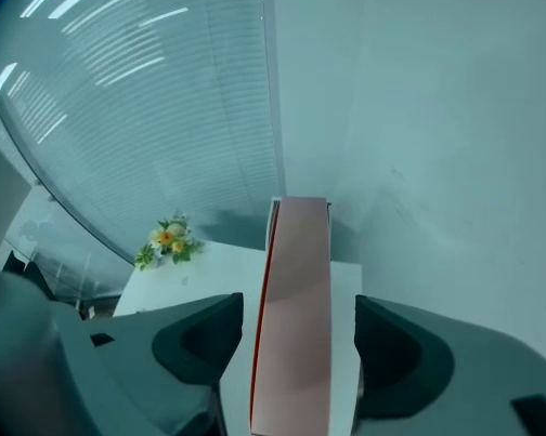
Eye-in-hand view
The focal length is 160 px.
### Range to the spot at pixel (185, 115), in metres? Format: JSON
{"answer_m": 0.464}

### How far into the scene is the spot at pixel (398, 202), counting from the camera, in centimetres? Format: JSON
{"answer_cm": 40.0}

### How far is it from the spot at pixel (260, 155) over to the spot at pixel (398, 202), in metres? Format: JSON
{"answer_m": 0.527}

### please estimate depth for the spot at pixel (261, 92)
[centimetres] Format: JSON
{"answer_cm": 45.2}

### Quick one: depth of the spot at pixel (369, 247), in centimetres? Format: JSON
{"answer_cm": 59.5}

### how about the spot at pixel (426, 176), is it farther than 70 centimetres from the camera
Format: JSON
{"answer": false}

